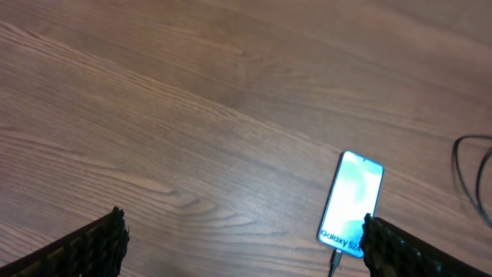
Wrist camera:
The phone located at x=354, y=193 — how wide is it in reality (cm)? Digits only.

7.7

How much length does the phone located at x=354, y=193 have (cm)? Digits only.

15.5

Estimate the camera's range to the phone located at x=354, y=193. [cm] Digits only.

40.6

